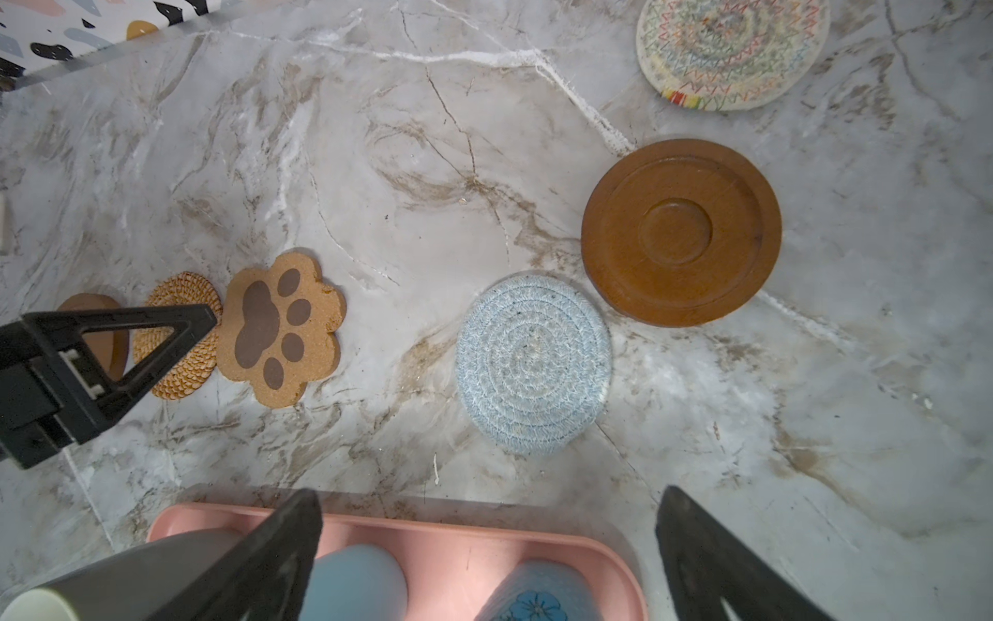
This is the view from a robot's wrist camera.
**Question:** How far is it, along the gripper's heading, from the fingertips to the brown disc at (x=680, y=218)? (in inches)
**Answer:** 5.9 inches

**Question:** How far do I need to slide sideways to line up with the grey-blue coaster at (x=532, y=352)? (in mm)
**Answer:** right 31 millimetres

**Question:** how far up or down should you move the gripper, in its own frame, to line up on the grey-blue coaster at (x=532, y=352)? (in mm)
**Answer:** down 39 millimetres

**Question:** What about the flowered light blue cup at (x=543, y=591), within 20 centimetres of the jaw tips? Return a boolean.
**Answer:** true

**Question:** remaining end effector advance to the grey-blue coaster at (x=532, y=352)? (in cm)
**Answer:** 12.9 centimetres

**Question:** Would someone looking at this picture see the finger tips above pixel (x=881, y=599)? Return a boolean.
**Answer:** true

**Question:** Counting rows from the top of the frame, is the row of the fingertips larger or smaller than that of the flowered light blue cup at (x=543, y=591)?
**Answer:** smaller

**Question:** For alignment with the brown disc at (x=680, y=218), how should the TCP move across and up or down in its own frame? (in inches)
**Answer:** right 4.7 inches, up 1.5 inches

